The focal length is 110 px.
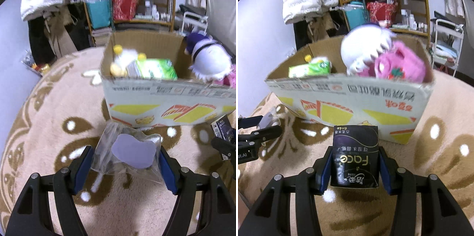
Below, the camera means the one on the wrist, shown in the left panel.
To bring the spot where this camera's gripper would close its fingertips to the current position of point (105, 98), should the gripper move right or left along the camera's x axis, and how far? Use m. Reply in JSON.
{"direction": "left", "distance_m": 0.020}

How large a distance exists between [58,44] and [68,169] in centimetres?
104.0

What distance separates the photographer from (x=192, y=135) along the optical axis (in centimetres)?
16.8

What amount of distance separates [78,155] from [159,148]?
0.426 ft

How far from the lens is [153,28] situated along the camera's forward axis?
2.256ft

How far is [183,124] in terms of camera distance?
0.565 ft

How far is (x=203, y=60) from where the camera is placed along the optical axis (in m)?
0.11

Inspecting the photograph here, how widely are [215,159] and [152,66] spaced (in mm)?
201

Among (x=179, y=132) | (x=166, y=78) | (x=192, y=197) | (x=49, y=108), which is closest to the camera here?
(x=192, y=197)

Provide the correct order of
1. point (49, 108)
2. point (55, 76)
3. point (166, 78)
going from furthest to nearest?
point (55, 76), point (49, 108), point (166, 78)

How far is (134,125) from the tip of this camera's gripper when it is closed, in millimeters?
55

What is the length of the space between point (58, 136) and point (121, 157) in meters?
0.15

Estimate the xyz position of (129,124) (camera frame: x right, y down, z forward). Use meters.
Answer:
(0.017, 0.010, 0.170)

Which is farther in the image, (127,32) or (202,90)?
(127,32)

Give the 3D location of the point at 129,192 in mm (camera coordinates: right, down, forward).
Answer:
(16, 111, 141)

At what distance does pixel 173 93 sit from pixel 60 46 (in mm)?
1031

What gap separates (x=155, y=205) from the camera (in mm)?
123

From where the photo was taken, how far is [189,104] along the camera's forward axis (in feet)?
0.39

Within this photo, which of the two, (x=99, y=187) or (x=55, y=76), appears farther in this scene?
(x=55, y=76)

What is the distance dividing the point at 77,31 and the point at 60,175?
1111mm

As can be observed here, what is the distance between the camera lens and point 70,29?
2.248 ft

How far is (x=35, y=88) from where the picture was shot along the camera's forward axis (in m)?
0.32

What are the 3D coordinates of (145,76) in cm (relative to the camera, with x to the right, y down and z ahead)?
(3.0, -4.7, 11.8)

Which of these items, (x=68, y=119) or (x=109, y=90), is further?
(x=68, y=119)

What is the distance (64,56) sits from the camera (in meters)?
0.41

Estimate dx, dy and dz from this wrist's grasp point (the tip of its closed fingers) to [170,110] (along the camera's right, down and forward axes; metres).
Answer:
(0.061, -0.045, 0.004)

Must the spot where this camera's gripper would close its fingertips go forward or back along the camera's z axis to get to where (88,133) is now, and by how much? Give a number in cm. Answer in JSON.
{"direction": "forward", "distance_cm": 5.5}
